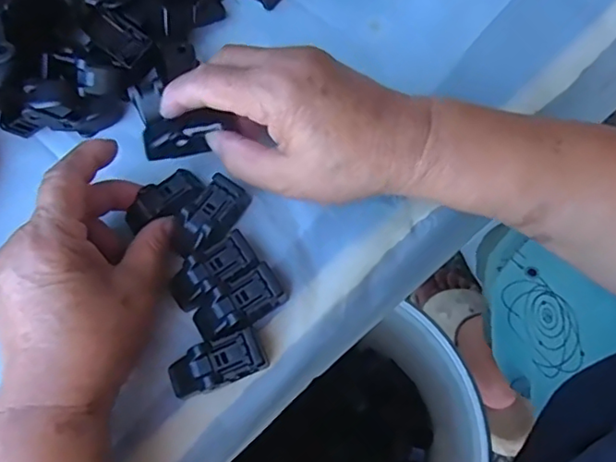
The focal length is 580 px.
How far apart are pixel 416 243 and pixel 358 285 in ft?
0.138

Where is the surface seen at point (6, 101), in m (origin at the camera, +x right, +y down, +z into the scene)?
(-0.187, -0.080, 0.356)

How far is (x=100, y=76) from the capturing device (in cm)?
33.9

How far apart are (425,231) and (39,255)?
0.199 metres

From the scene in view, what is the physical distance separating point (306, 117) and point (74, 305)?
0.134 m

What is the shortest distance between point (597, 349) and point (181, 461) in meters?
0.252

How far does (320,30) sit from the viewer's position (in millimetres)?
373

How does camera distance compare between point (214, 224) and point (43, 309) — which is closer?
point (43, 309)

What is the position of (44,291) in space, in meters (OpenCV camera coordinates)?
(-0.116, 0.027, 0.256)

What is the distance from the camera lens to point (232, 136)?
30.3 cm

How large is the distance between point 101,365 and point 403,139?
173mm

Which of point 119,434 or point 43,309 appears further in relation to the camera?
point 119,434

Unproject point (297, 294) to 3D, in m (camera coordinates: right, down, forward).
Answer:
(-0.005, 0.034, 0.314)

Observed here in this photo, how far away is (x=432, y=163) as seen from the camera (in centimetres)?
27.8

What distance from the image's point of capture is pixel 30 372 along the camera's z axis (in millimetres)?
252

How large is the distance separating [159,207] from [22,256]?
80mm

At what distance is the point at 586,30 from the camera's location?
0.359 meters

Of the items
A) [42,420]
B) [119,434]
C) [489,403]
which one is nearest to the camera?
[42,420]

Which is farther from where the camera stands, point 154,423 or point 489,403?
point 489,403

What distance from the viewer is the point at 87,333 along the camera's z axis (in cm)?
25.6

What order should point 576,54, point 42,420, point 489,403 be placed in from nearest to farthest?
point 42,420 → point 576,54 → point 489,403

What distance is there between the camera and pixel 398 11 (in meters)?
0.369

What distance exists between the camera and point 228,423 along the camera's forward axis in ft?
0.984
